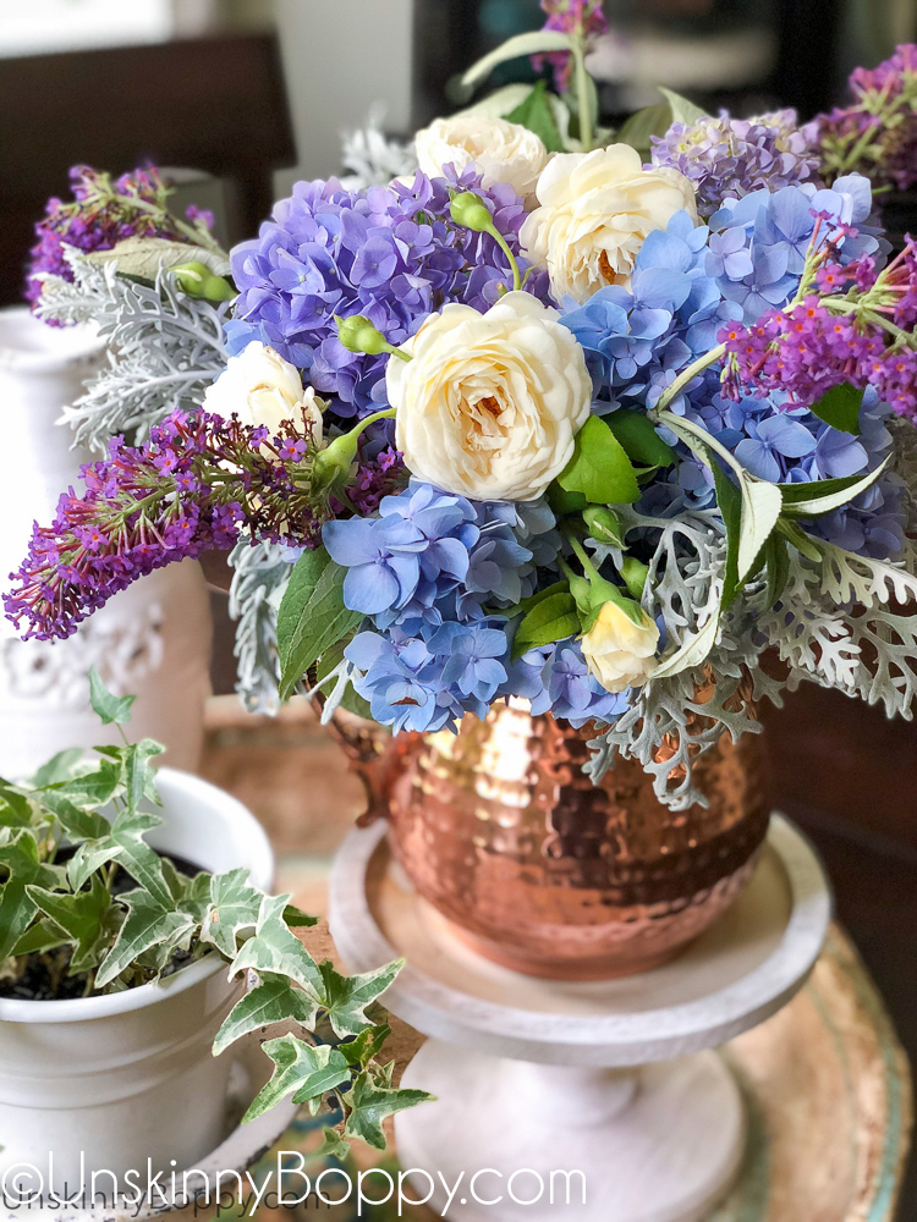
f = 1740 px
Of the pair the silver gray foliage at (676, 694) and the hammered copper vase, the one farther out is the hammered copper vase.
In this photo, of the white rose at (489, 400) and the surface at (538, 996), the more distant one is the surface at (538, 996).
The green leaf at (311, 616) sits 60.4 cm from the camera.
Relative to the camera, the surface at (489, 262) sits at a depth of 63.5 cm.
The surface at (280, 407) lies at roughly 58.9 cm from the camera.
